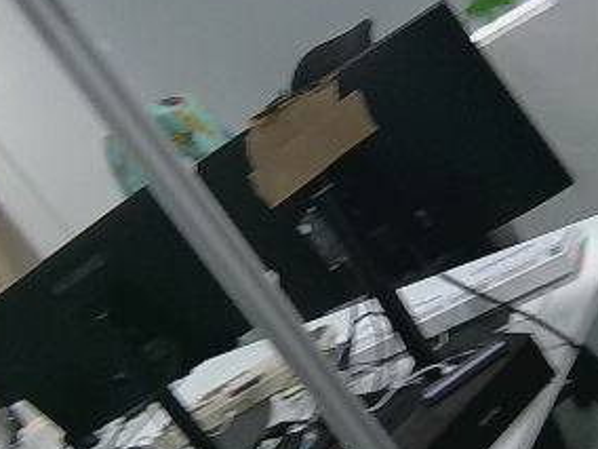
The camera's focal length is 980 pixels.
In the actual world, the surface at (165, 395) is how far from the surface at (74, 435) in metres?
0.30 metres
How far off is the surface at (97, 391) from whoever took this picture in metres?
1.78 metres
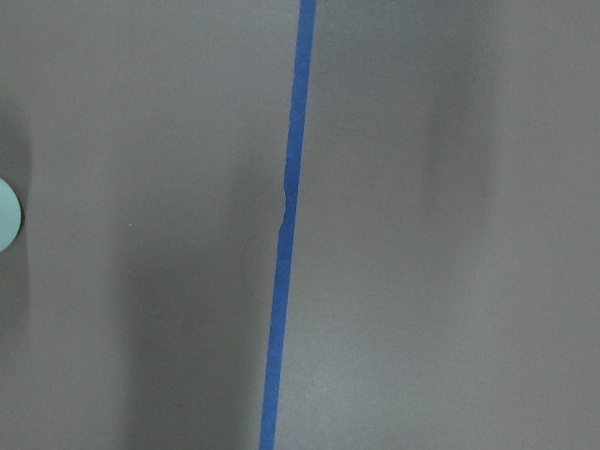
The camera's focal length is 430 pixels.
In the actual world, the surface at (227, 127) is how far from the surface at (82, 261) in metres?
0.13 metres
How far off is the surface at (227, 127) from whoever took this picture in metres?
0.28 metres
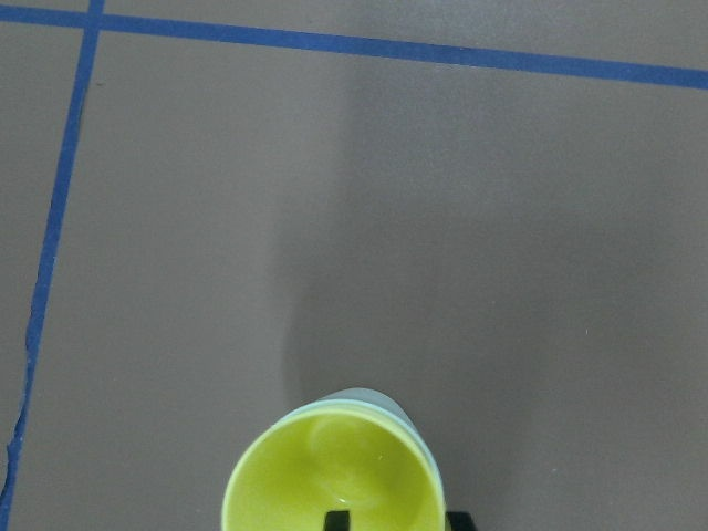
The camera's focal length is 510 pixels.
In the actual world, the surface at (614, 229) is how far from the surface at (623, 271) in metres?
0.02 metres
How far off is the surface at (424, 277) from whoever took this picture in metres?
0.28 metres
